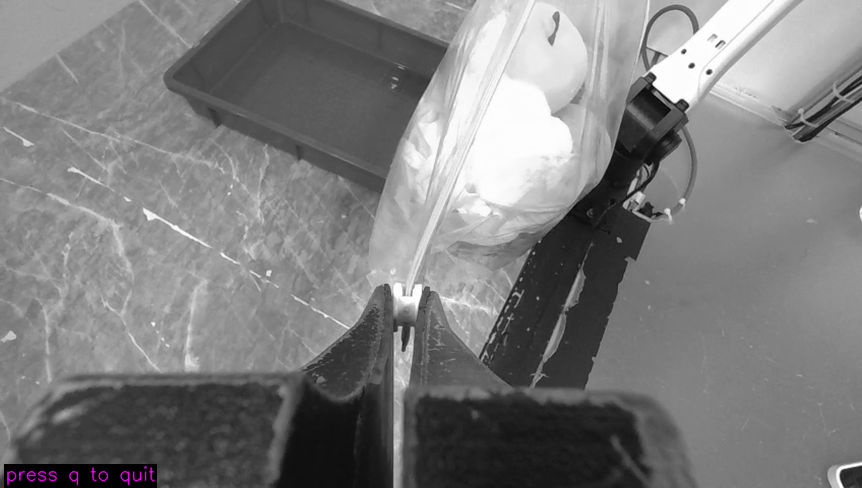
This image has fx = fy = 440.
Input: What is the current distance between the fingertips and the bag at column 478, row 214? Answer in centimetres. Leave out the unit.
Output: 10.7
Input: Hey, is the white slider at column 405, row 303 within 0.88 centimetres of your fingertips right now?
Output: no
